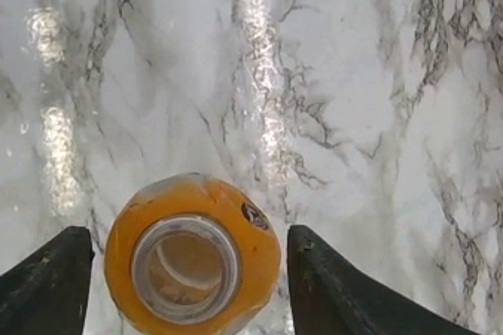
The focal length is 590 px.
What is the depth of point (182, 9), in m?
0.387
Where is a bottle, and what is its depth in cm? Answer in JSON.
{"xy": [192, 253], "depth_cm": 18.3}
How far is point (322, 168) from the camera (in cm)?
37.9
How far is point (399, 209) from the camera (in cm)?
37.7
